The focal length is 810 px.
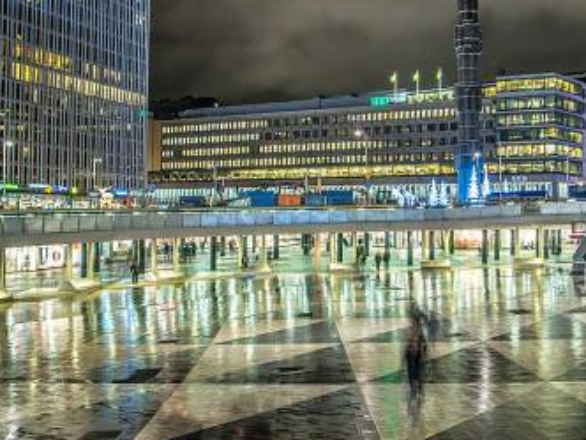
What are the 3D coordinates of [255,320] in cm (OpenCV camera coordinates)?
(-145, 409, 3364)

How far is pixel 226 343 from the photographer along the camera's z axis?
2776 cm

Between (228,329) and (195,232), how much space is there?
61.8 ft

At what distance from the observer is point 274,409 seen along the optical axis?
1819 cm

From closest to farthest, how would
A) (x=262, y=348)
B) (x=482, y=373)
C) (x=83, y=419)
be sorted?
(x=83, y=419) < (x=482, y=373) < (x=262, y=348)

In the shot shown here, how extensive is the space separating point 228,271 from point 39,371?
39.0 meters

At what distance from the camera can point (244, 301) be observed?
41.1 m

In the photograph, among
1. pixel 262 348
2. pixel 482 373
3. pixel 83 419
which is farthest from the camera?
pixel 262 348

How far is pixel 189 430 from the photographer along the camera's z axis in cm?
1653

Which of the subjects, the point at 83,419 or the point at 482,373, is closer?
the point at 83,419

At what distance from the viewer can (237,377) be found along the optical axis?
72.0 feet

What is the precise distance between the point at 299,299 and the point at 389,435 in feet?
84.4

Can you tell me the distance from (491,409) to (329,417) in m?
3.54

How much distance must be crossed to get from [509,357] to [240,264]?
45.0m

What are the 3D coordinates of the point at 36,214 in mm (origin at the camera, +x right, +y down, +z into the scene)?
(-12146, -325, 39705)

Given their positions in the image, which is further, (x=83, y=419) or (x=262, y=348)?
(x=262, y=348)

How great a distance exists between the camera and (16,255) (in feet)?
233

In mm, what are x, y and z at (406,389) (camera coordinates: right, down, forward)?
(2825, 4093, 19665)

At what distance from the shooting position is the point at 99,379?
2212 centimetres

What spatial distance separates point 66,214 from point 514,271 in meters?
32.0

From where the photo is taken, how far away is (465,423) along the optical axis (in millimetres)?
16376

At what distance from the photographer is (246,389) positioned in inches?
801
